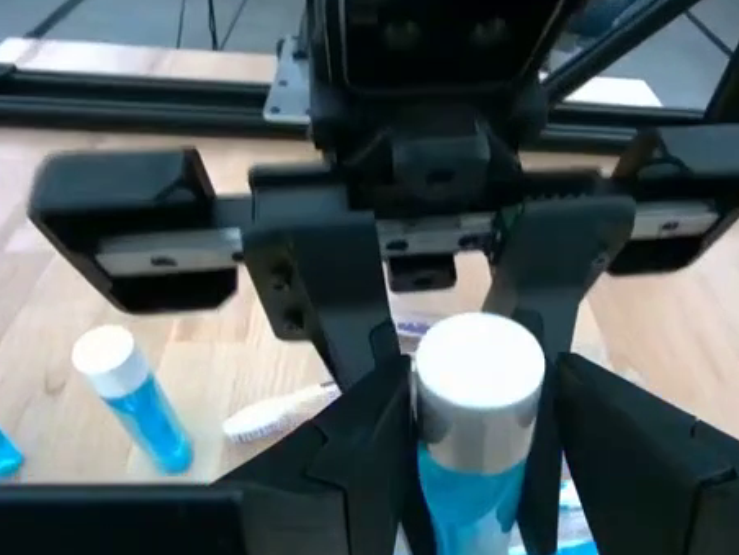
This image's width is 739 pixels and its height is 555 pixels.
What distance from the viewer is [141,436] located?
0.831 ft

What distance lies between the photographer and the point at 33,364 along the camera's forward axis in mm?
325

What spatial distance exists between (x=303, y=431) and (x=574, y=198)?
0.08m

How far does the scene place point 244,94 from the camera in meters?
0.53

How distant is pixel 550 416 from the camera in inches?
4.41

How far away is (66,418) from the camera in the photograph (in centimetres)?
30.0

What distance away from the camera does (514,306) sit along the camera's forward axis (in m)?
0.12

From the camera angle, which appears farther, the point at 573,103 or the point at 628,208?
the point at 573,103

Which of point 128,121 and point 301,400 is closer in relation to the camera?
point 301,400

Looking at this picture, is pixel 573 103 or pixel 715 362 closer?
pixel 715 362

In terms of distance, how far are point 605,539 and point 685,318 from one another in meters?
0.33

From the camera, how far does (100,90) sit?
0.52m

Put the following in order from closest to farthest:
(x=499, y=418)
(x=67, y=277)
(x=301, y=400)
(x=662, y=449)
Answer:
(x=662, y=449), (x=499, y=418), (x=301, y=400), (x=67, y=277)

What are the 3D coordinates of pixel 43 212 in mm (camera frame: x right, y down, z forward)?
(-68, -14, 119)

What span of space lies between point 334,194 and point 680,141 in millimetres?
88

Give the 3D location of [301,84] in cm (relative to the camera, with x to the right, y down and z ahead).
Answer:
(-6.5, -18.9, 53.0)

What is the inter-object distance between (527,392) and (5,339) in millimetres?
347

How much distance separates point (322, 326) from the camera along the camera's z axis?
0.12 metres

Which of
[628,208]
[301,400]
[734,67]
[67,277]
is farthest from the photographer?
[734,67]

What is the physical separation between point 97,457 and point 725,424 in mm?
351

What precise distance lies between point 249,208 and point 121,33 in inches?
120.44

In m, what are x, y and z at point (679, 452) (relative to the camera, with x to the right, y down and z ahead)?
(0.038, 0.022, 0.061)

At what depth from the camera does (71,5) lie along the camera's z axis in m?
2.89
